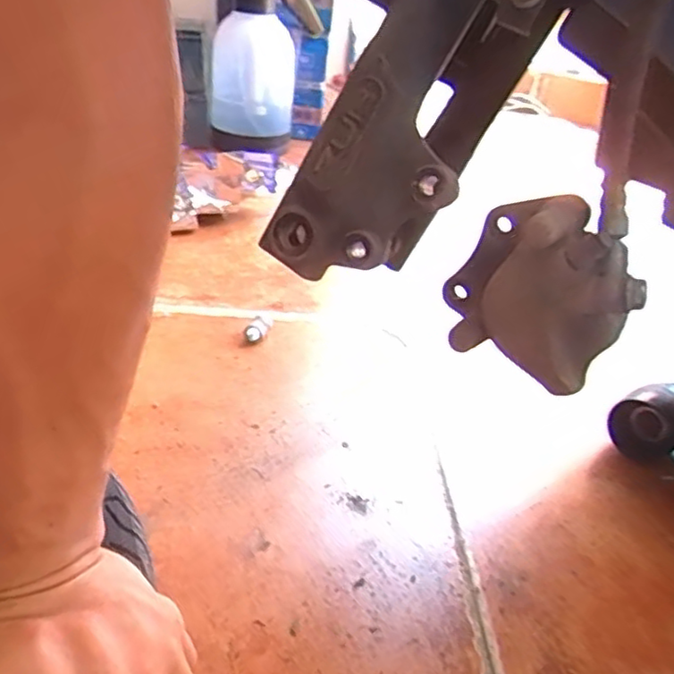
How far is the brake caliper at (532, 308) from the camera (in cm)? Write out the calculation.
Endpoints: (565, 194), (465, 352)
Physical size: about 8.5 cm
Apparent size = sqrt((565 - 465)^2 + (352 - 194)^2) = 187 px
Focal length: about 650 px
Distance = focal length * physical size / apparent size = 650 * 8.5 / 187 = 29.5 cm
